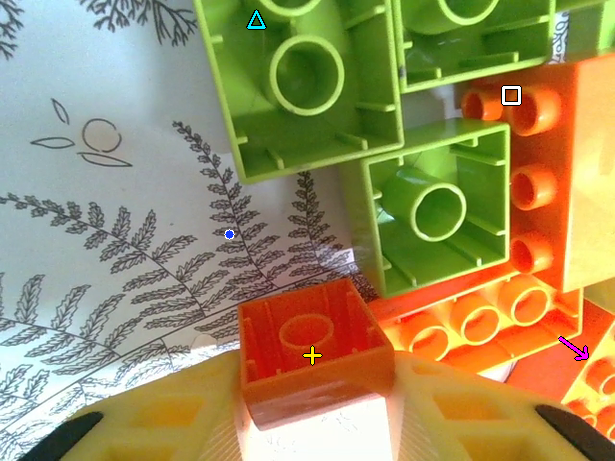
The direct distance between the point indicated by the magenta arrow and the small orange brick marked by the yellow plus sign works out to 8.8 centimetres.
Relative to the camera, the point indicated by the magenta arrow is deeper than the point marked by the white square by 3.3 centimetres.
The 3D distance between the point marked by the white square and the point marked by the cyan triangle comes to 5.5 centimetres.
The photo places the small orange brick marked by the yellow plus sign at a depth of 8.4 centimetres.
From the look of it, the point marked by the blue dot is 9.3 centimetres from the camera.
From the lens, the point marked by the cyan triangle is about 6.9 centimetres away.
